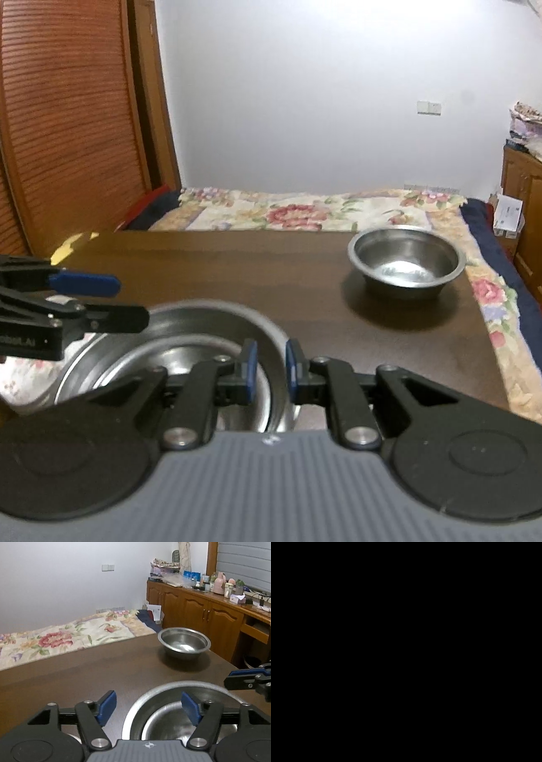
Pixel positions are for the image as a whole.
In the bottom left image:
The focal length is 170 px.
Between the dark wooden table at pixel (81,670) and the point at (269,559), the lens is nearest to the dark wooden table at pixel (81,670).
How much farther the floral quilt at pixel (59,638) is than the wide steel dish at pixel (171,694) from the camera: 882 mm.
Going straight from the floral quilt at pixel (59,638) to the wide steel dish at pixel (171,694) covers 1068 mm.
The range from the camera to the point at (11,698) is 261 mm.
